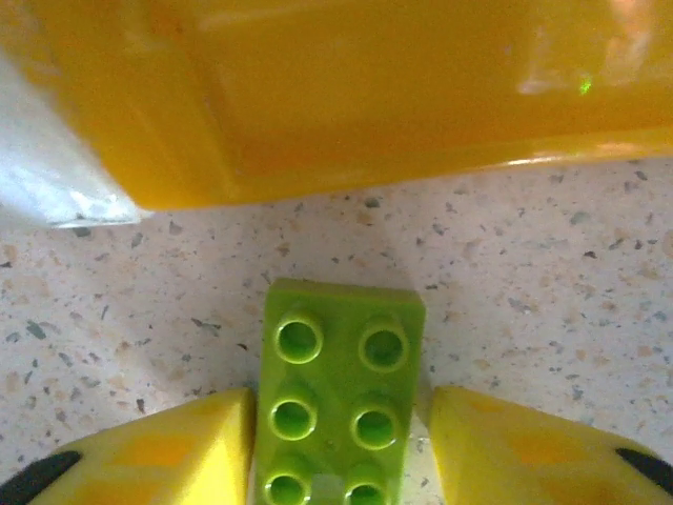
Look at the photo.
### How far is the lime green brick at (342, 379) from the end effector fingertips? Use a full sentence.
Distance from the claw tips to the lime green brick at (342, 379) is estimated at 18mm.

